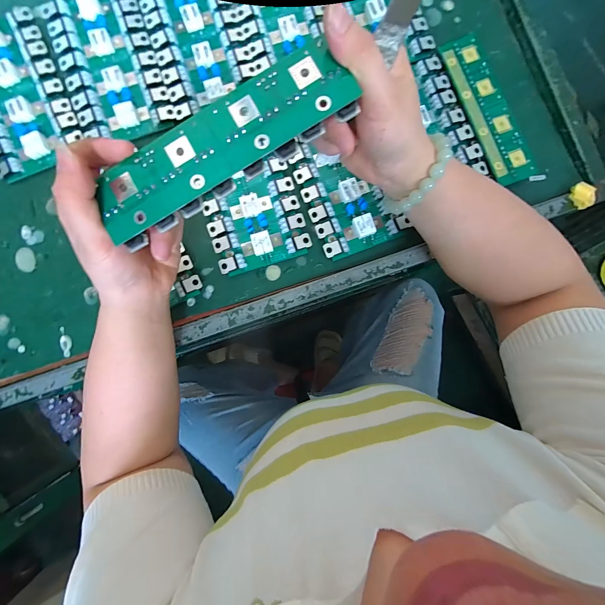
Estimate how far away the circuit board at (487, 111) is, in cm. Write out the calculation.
Opposite edges: (456, 40), (519, 181)
Physical size ≈ 17.8 cm
Size in the image = √((519 − 456)² + (181 − 40)²) = 154 px
Focal length ≈ 280 px
Distance = focal length × physical size / size in the image = 280 × 17.8 / 154 = 32.4 cm
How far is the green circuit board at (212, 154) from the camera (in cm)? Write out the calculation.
Opposite edges: (103, 221), (350, 73)
Physical size ≈ 18.6 cm
Size in the image = √((350 − 103)² + (221 − 73)²) = 288 px
Distance = focal length × physical size / size in the image = 280 × 18.6 / 288 = 18.1 cm
